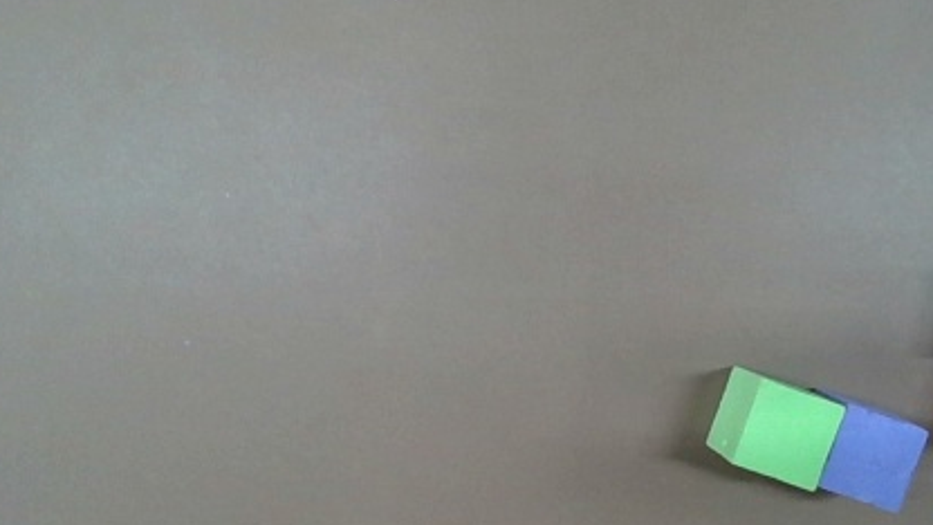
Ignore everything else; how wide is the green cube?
My estimate is 0.076 m.
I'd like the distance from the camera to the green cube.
Around 0.566 m.
